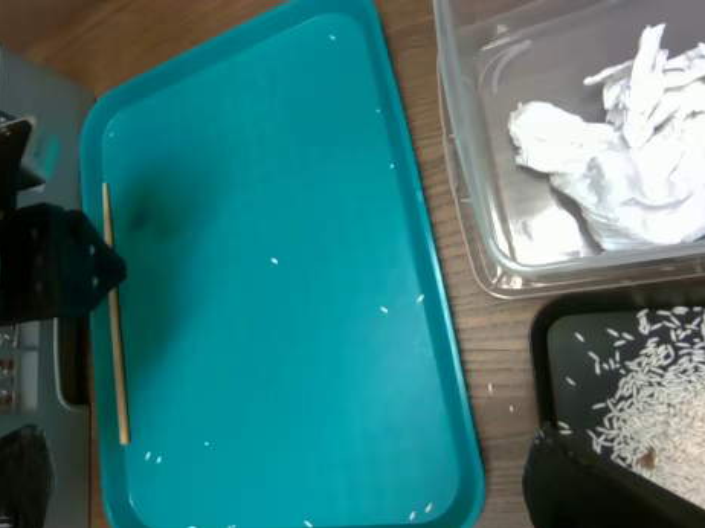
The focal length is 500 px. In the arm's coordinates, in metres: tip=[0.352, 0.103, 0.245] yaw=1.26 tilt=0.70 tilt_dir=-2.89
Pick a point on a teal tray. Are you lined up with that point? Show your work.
Teal tray: at (301, 424)
Going straight down, the gripper lands at: (445, 380)
Gap right in the image ≈ -0.102 m
Gap up in the image ≈ -0.035 m
Image right, in the arm's axes = (cos(yaw), sin(yaw)) = (cos(1.26), sin(1.26)) = (0.306, 0.952)
Image up, in the arm's axes = (-sin(yaw), cos(yaw)) = (-0.952, 0.306)
Move = gap right × image right + gap up × image up = -0.102 × (0.306, 0.952) + (-0.035) × (-0.952, 0.306) = (0.002, -0.108) m
Target = tip + move = (0.352, 0.103) + (0.002, -0.108) = (0.354, -0.005) m
Distance to move = √(0.002² + (-0.108)²) = 0.108 m
Lined up (within 0.02 m)? 0.108 ≥ 0.02, so no
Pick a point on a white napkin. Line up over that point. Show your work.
White napkin: at (637, 167)
Going straight down, the gripper lands at: (445, 380)
Gap right in the image ≈ 0.106 m
Gap up in the image ≈ 0.116 m
Image right, in the arm's axes = (cos(yaw), sin(yaw)) = (cos(1.26), sin(1.26)) = (0.306, 0.952)
Image up, in the arm's axes = (-sin(yaw), cos(yaw)) = (-0.952, 0.306)
Move = gap right × image right + gap up × image up = 0.106 × (0.306, 0.952) + 0.116 × (-0.952, 0.306) = (-0.078, 0.136) m
Target = tip + move = (0.352, 0.103) + (-0.078, 0.136) = (0.274, 0.239) m
Distance to move = √((-0.078)² + 0.136²) = 0.157 m
Lined up before the move (within 0.02 m)? 0.157 ≥ 0.02, so no
